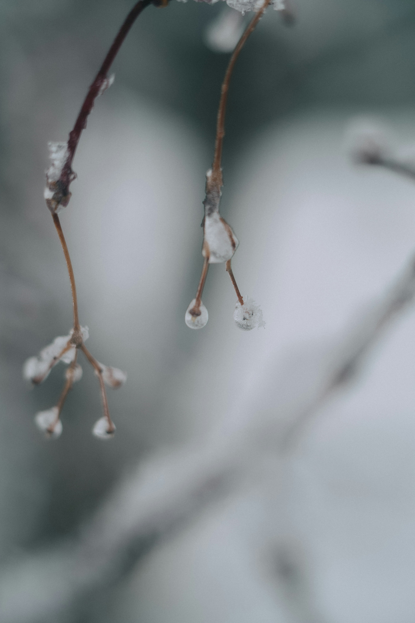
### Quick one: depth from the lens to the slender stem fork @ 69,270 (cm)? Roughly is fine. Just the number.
7

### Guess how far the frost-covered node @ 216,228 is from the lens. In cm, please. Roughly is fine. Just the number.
6

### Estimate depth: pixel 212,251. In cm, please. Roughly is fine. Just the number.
6

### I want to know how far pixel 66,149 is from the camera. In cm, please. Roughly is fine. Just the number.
7

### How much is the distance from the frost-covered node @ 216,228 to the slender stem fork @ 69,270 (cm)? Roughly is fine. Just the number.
3

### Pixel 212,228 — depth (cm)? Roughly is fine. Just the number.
6

